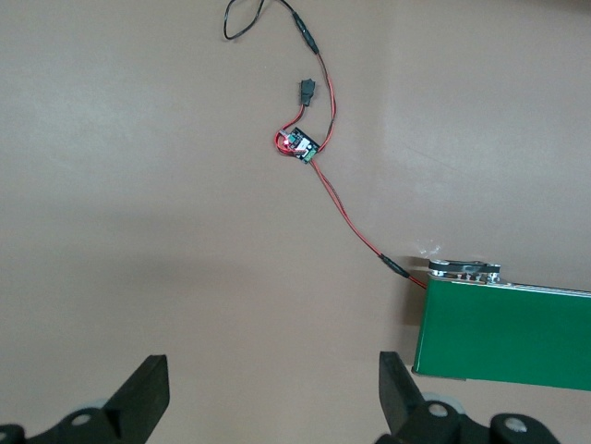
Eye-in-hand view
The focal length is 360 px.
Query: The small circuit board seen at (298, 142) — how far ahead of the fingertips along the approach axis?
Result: 40.0 centimeters
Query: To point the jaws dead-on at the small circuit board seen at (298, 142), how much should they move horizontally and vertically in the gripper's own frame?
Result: right by 1.0 centimeters, up by 15.5 centimeters
